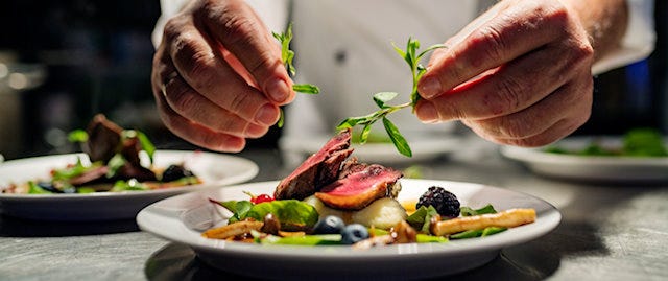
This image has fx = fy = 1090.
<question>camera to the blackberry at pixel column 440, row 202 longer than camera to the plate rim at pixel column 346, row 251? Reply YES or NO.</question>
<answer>YES.</answer>
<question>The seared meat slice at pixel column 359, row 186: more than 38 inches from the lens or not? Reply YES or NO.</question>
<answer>NO.</answer>
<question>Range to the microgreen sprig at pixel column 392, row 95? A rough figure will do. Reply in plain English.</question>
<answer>The camera is separated from the microgreen sprig at pixel column 392, row 95 by 27 inches.</answer>
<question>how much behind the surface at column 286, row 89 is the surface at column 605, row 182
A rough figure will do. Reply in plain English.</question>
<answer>The additional distance from the camera to the surface at column 605, row 182, beyond the surface at column 286, row 89, is 12 inches.</answer>
